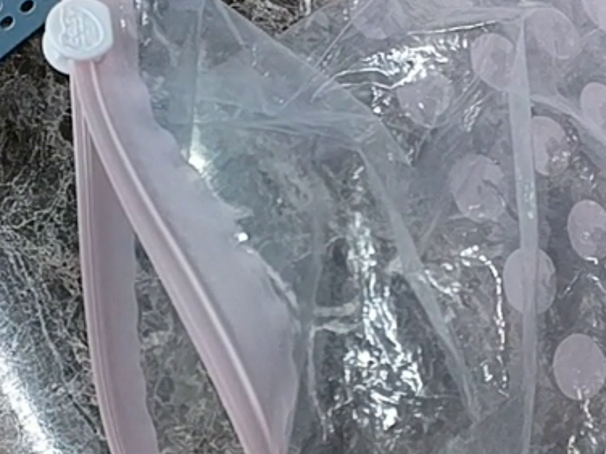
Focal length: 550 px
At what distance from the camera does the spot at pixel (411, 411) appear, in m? 0.213
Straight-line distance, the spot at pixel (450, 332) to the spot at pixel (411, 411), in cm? 3.6
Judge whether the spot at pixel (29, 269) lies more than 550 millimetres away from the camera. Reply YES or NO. NO.
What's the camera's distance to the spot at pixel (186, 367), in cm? 22.5
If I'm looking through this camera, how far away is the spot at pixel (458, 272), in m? 0.230
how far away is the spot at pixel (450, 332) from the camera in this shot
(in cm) 22.2
